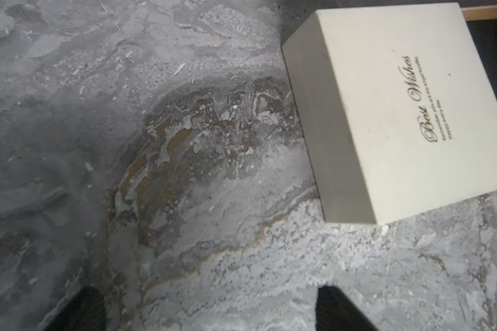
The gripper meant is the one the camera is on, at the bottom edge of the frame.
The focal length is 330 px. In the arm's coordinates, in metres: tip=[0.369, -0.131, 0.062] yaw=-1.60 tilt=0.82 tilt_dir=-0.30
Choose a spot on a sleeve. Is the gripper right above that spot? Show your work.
Sleeve: at (393, 107)
Spot straight below the gripper: (179, 284)
Error right in the image ≈ 0.089 m
Error up in the image ≈ 0.071 m
Image right, in the arm's axes = (cos(yaw), sin(yaw)) = (cos(-1.60), sin(-1.60)) = (-0.029, -1.000)
Image up, in the arm's axes = (-sin(yaw), cos(yaw)) = (1.000, -0.029)
Move = error right * image right + error up * image up = 0.089 * (-0.029, -1.000) + 0.071 * (1.000, -0.029) = (0.068, -0.091) m
Target = tip + move = (0.369, -0.131) + (0.068, -0.091) = (0.437, -0.222) m
Distance to move = sqrt(0.068^2 + (-0.091)^2) = 0.114 m
Lined up (within 0.02 m)? 0.114 >= 0.02, so no
